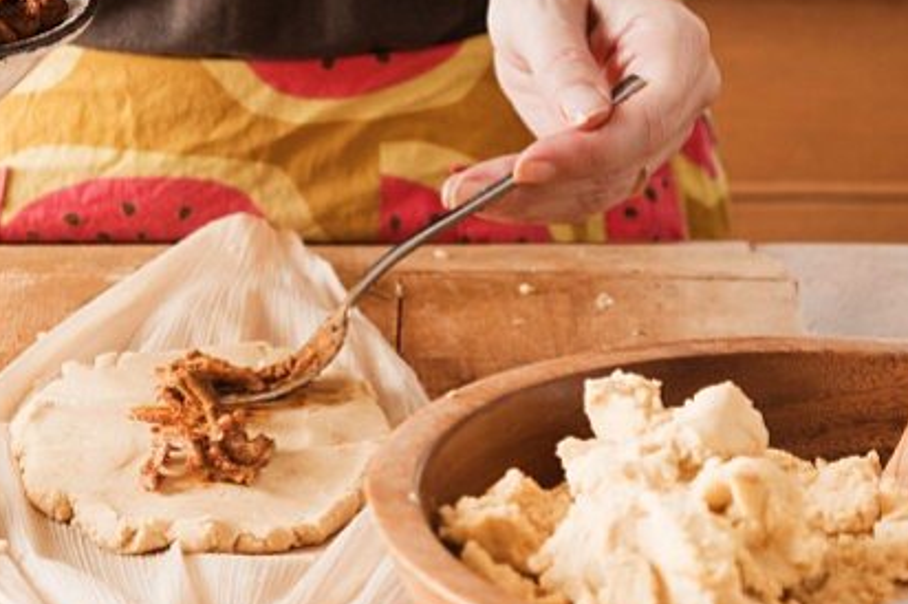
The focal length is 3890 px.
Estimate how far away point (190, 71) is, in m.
1.65
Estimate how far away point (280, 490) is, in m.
1.38
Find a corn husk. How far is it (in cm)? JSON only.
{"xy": [164, 591], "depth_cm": 130.9}
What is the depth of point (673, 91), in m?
1.43
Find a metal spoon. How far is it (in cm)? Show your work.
Pixel: (380, 270)
Edge pixels: (243, 404), (635, 76)
Span in the image = sqrt((635 - 243)^2 + (404 - 76)^2) = 511 px
Actual span ≈ 19.2 cm
Distance = focal length * actual span / span in the image = 3890 * 19.2 / 511 = 146.2 cm
